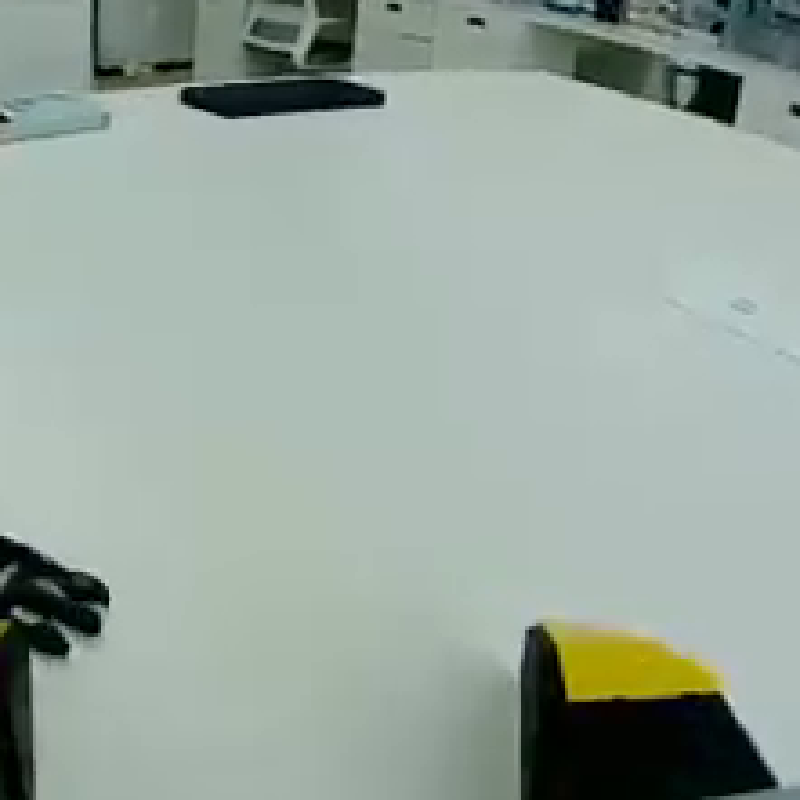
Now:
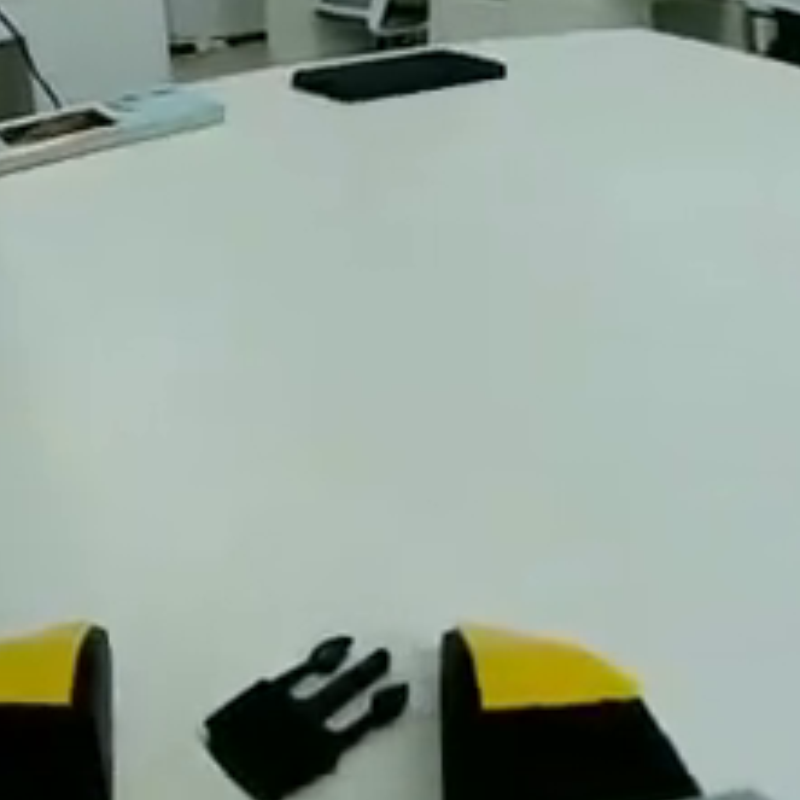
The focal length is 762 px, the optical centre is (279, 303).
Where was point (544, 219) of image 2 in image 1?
[377, 221]
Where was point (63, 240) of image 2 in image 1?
out of view
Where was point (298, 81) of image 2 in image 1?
[185, 96]
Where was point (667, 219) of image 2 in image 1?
[496, 227]
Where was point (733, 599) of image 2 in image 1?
[460, 517]
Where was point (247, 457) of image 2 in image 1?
[58, 380]
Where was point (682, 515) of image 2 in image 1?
[427, 450]
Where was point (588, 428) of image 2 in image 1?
[359, 379]
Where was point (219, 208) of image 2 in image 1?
[86, 196]
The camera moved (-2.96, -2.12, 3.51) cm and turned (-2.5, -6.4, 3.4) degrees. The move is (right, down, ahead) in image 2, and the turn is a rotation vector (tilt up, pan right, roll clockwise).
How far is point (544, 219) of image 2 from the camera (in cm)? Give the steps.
Same point in image 1: (377, 221)
Lens distortion: too large to triangulate
Estimated depth: about 29.7 cm
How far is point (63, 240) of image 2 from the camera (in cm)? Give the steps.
Same point in image 1: out of view, so can't triangulate
Estimated depth: about 29.6 cm
